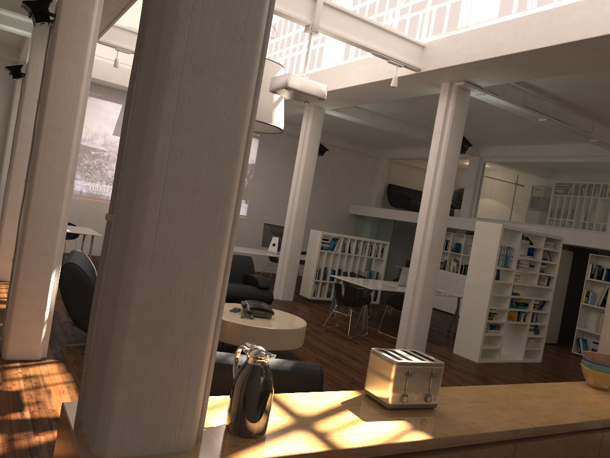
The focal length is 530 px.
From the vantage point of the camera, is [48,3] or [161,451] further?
[48,3]

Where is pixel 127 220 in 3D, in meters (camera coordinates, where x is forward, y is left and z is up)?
(2.04, 0.69, 0.03)

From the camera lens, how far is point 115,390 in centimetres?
200

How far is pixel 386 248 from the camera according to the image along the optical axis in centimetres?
1504

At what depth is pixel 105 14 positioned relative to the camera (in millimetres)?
8879

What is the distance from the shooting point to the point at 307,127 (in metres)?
13.5

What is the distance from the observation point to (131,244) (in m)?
2.00

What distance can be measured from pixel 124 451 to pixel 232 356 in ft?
5.83

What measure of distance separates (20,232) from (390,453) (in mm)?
5261

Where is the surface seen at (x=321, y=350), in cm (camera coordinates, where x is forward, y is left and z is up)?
(902, -29, -208)

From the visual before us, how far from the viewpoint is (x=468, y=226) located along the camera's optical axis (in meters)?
15.6

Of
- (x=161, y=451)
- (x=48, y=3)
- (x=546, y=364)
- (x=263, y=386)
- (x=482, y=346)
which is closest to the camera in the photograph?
(x=161, y=451)

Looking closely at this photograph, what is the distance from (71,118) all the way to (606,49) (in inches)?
266

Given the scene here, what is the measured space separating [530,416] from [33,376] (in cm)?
501

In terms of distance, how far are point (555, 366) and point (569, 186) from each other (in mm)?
5446

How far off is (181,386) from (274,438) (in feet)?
1.91

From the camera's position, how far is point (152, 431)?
2.09m

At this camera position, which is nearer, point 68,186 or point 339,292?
point 68,186

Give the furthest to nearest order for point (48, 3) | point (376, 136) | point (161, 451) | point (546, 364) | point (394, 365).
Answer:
point (376, 136), point (546, 364), point (48, 3), point (394, 365), point (161, 451)

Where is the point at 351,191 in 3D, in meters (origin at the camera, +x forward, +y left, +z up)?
(20.59, -1.80, 1.45)

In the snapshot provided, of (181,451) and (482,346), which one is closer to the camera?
(181,451)

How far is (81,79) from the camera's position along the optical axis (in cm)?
617

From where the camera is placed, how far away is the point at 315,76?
12.0 meters
